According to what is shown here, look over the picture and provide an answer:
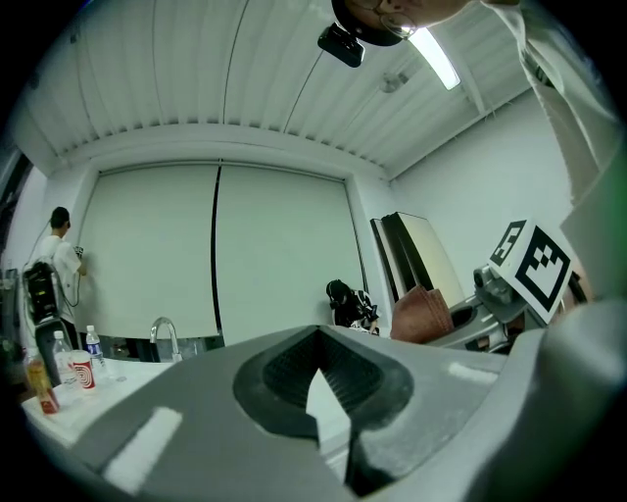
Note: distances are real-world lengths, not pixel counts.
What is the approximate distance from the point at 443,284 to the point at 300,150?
7.790 feet

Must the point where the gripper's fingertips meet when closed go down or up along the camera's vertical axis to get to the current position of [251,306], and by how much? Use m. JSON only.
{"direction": "down", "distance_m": 0.443}

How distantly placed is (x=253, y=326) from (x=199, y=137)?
2015mm

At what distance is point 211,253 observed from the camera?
1.17m

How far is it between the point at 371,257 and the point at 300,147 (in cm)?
168.2

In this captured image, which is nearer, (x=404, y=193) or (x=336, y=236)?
(x=336, y=236)

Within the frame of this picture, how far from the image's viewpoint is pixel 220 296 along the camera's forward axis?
1.12m

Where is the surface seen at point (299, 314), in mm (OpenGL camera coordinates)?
(-159, -633, -1403)

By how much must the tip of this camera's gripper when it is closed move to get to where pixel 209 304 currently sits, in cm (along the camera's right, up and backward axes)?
(-90.2, -39.8, -94.0)

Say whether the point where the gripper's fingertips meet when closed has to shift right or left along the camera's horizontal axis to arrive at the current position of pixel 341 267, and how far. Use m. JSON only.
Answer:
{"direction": "right", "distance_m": 0.315}

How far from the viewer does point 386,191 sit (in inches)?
93.84

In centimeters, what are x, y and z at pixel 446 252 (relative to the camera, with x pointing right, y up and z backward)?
(194.8, -2.2, -177.4)

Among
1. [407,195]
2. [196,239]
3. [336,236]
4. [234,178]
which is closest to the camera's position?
[196,239]

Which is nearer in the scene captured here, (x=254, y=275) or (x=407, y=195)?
(x=254, y=275)

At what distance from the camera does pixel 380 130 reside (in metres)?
1.62

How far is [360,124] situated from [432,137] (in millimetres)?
1243

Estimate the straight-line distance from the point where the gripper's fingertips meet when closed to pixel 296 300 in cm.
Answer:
140.4

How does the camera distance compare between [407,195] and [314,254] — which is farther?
[407,195]

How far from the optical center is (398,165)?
7.270 ft

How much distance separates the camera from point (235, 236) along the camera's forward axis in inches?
51.51

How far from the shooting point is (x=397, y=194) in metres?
2.46

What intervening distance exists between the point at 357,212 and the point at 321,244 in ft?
2.49

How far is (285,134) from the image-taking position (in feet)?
5.12

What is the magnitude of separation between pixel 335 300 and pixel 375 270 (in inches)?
31.79

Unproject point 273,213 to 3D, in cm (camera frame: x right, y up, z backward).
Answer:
(-45.2, 41.3, -155.4)

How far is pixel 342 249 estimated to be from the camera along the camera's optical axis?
1866 millimetres

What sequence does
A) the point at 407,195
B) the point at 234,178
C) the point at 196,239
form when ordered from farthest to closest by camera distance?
the point at 407,195, the point at 234,178, the point at 196,239
